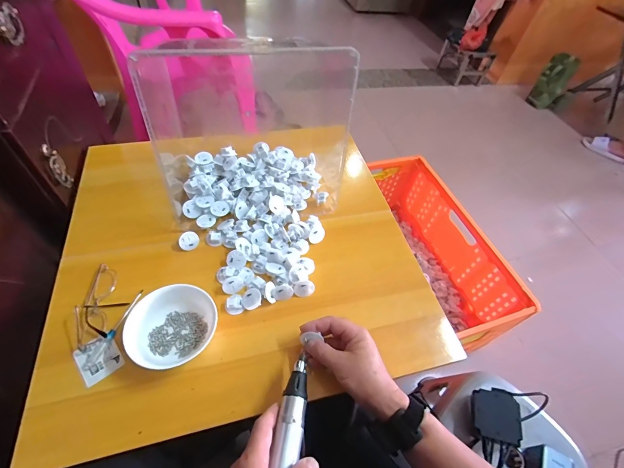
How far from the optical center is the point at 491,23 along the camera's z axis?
6.168ft

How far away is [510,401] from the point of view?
58.5 centimetres

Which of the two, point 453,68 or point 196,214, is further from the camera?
point 453,68

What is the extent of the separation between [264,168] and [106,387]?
41.9 cm

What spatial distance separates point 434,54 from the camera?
6.940 ft

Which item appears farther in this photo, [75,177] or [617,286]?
[617,286]

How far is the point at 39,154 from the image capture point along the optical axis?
1.662 feet

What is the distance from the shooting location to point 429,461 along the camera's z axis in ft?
1.15

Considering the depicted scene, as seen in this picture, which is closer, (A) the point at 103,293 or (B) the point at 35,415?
(B) the point at 35,415

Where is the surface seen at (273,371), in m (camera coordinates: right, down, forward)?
(-0.053, 0.189, 0.445)

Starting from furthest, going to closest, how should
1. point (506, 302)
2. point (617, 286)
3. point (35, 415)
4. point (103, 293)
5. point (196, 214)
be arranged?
point (617, 286) → point (506, 302) → point (196, 214) → point (103, 293) → point (35, 415)

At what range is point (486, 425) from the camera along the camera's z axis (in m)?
0.57

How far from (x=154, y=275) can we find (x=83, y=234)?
145mm

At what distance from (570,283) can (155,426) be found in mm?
1618

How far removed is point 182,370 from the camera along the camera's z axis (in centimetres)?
43.3

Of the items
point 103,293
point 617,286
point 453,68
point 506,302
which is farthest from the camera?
point 453,68

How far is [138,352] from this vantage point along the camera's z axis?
1.340 feet

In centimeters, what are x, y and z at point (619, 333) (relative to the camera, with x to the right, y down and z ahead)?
(122.7, 39.4, 129.9)

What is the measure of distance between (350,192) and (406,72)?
5.628ft

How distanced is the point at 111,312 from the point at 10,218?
0.21 meters

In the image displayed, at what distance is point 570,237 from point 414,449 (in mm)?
1483

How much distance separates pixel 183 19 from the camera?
87.3 centimetres

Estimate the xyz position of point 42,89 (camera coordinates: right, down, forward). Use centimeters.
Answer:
(-46.9, -25.2, 54.4)
